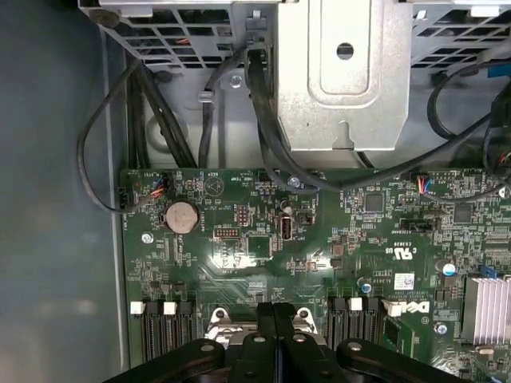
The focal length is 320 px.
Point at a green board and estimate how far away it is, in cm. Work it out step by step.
Location: (380, 235)
Endpoints: (124, 244), (464, 280)
Size in the image = √((464 − 124)² + (280 − 244)²) = 342 px
True size ≈ 22.6 cm
Distance = focal length × true size / size in the image = 320 × 22.6 / 342 = 21.1 cm
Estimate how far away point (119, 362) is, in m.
0.205
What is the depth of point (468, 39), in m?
0.150
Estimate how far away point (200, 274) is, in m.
0.209
